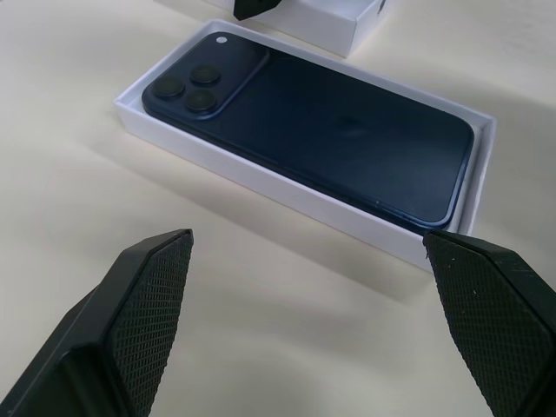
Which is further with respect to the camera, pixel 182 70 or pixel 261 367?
pixel 182 70

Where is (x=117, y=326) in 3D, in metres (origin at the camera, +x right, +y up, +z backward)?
(-0.028, -0.020, -0.059)

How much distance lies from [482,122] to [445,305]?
0.413 ft

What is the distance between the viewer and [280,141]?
15.3 cm

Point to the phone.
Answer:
[313, 122]

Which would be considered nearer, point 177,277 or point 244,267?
point 177,277

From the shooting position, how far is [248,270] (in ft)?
0.43

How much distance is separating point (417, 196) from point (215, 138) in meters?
0.09

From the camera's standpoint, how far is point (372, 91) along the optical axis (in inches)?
6.83

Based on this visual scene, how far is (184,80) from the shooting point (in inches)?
6.57

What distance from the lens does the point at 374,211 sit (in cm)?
13.9

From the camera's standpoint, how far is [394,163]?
0.494 feet

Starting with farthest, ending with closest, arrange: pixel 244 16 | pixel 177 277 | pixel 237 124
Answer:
pixel 244 16
pixel 237 124
pixel 177 277

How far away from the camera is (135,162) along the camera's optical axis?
154 millimetres

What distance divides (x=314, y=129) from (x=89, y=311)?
12.3cm

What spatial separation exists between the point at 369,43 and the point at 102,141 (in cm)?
16.7

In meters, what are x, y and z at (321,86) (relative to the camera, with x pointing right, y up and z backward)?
(0.022, 0.063, -0.174)

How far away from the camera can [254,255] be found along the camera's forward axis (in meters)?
0.14
